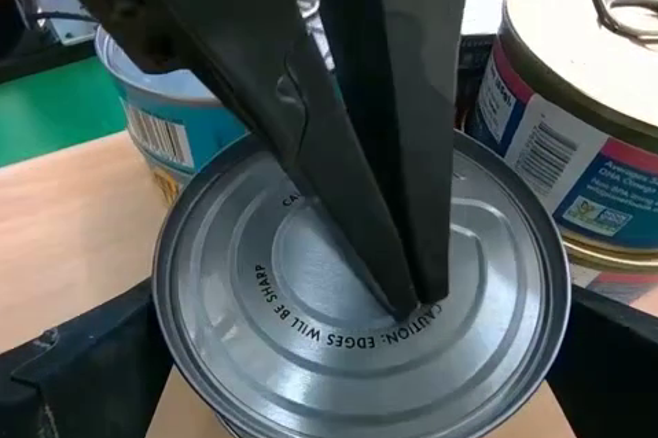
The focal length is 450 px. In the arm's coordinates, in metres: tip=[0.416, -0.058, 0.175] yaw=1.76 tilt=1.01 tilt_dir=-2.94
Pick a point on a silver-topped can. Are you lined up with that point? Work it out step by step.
Silver-topped can: at (242, 298)
Where the gripper would land, going straight down: (363, 299)
Offset right in the picture ~ -0.025 m
Offset up in the picture ~ -0.012 m
Picture right, in the arm's axes = (cos(yaw), sin(yaw)) = (cos(1.76), sin(1.76)) = (-0.188, 0.982)
Picture up, in the arm's axes = (-sin(yaw), cos(yaw)) = (-0.982, -0.188)
Move = offset right * picture right + offset up * picture up = -0.025 * (-0.188, 0.982) + (-0.012) * (-0.982, -0.188) = (0.016, -0.022) m
New position = tip + move = (0.416, -0.058) + (0.016, -0.022) = (0.432, -0.080) m
Distance to move = sqrt(0.016**2 + (-0.022)**2) = 0.027 m
Lined up (within 0.02 m)? 0.027 >= 0.02, so no
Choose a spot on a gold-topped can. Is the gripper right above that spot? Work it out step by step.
Gold-topped can: at (631, 113)
Where the gripper would land, going straight down: (363, 299)
Offset right in the picture ~ 0.053 m
Offset up in the picture ~ 0.021 m
Picture right, in the arm's axes = (cos(yaw), sin(yaw)) = (cos(1.76), sin(1.76)) = (-0.188, 0.982)
Picture up, in the arm's axes = (-sin(yaw), cos(yaw)) = (-0.982, -0.188)
Move = offset right * picture right + offset up * picture up = 0.053 * (-0.188, 0.982) + 0.021 * (-0.982, -0.188) = (-0.031, 0.048) m
New position = tip + move = (0.416, -0.058) + (-0.031, 0.048) = (0.385, -0.010) m
Distance to move = sqrt((-0.031)**2 + 0.048**2) = 0.057 m
Lined up (within 0.02 m)? 0.057 >= 0.02, so no
